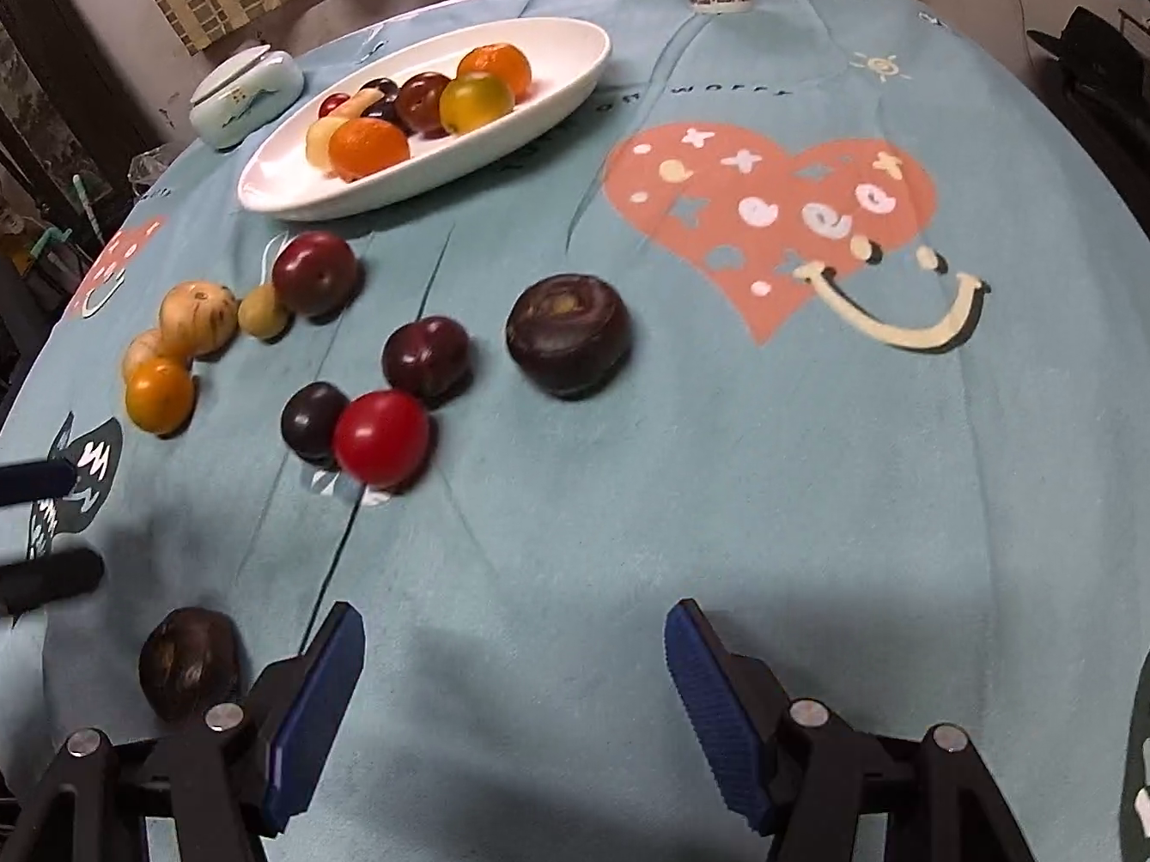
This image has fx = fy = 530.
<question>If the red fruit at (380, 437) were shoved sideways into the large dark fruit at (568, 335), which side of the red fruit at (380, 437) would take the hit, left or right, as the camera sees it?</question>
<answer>right</answer>
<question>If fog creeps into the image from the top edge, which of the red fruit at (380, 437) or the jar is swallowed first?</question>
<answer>the jar</answer>
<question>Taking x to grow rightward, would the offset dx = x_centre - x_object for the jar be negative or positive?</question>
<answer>positive</answer>
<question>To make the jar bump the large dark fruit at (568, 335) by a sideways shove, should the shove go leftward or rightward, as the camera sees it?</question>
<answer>rightward</answer>
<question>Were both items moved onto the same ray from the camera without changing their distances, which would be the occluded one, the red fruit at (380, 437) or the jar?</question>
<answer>the jar</answer>
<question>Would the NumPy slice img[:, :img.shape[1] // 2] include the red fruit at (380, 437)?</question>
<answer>yes</answer>
